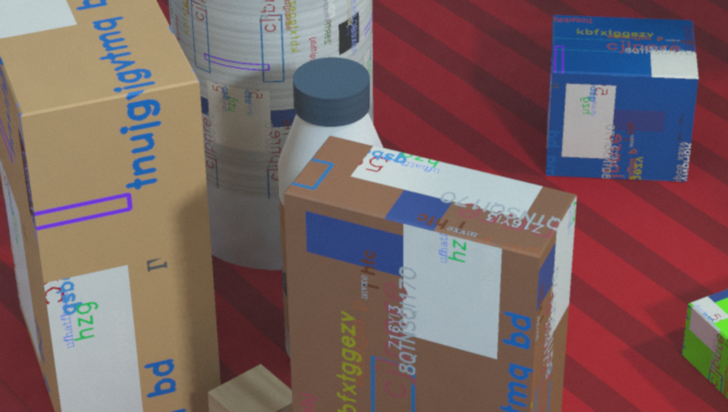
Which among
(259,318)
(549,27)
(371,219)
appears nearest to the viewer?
(371,219)

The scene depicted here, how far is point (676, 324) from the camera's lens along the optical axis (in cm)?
82.8

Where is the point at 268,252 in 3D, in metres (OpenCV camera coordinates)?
(-0.043, 0.021, 0.855)

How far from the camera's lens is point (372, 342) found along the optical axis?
0.657 meters

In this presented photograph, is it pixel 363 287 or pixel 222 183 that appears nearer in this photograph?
pixel 363 287

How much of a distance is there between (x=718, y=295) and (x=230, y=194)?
0.216 m

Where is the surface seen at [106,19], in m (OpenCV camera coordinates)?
(-0.098, -0.071, 0.726)

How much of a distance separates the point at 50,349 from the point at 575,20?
317mm

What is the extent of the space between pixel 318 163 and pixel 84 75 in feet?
0.339

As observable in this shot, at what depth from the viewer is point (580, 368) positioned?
805 millimetres

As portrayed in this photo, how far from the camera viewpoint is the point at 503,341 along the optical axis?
0.632 metres

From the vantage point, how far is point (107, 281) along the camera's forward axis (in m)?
0.728

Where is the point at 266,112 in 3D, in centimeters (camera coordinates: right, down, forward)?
(-4.1, -4.0, 81.1)

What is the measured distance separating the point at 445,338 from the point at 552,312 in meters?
0.037

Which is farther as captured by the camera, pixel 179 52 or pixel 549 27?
pixel 549 27

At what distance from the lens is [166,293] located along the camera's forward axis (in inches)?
29.18

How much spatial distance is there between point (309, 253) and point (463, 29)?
404mm

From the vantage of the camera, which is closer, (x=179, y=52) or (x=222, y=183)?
(x=179, y=52)

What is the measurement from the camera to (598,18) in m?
0.920

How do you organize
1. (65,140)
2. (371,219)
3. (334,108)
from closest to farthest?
1. (371,219)
2. (65,140)
3. (334,108)

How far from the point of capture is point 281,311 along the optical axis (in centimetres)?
83.8

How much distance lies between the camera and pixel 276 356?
0.813m

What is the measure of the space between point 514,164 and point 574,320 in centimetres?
12.0
